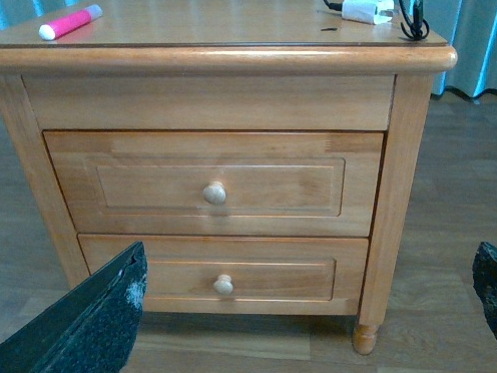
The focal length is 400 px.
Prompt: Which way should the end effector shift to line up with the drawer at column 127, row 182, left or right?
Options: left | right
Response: left

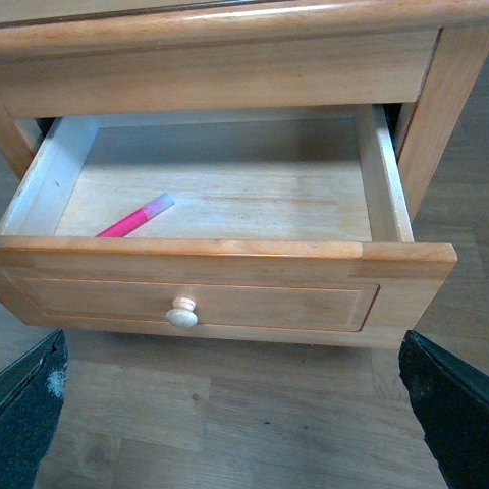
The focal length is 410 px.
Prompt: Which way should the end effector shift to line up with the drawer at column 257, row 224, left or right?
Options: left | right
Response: right

